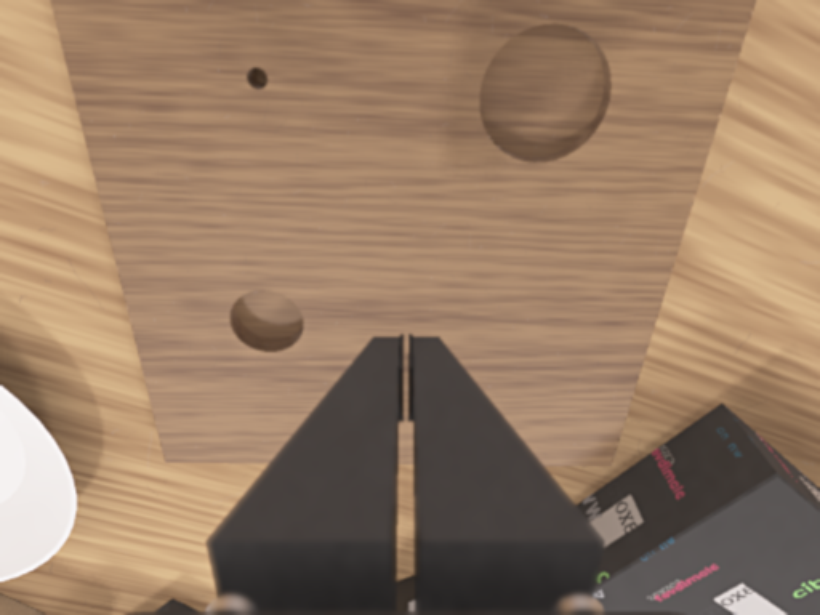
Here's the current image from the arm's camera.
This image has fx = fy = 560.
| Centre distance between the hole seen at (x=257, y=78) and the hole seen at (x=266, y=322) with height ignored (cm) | 7.2 cm |
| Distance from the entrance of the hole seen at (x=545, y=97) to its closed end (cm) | 0.6 cm |
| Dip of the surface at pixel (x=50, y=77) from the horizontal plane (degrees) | 0 degrees |
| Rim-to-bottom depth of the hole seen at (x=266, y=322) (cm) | 0.8 cm |
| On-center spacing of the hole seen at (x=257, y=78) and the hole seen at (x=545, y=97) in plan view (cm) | 7.3 cm |
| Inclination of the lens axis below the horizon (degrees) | 60 degrees |
